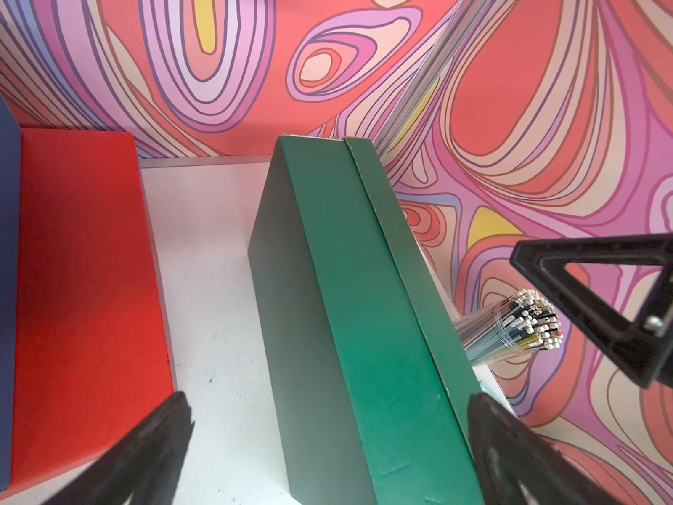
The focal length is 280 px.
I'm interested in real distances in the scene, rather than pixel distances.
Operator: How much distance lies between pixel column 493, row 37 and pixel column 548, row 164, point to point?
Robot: 24.0 centimeters
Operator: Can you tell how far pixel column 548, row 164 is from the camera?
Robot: The depth is 49.5 centimeters.
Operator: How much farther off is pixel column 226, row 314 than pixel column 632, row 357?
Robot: Estimated 27.1 centimeters.
